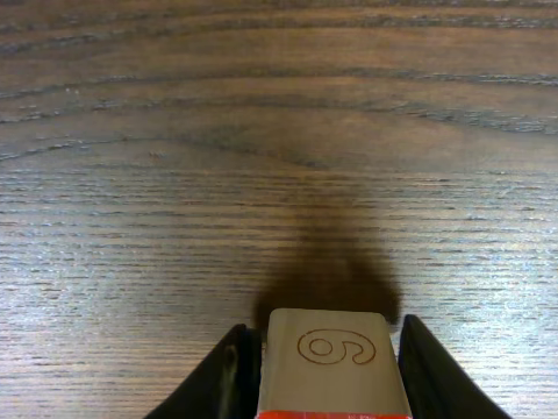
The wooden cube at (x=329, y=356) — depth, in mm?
80 mm
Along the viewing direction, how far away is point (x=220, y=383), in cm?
6.8 cm
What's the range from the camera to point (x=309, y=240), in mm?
90 mm
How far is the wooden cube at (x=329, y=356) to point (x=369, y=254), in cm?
2.5 cm
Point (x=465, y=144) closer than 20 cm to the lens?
Yes
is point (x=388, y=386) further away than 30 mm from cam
Yes
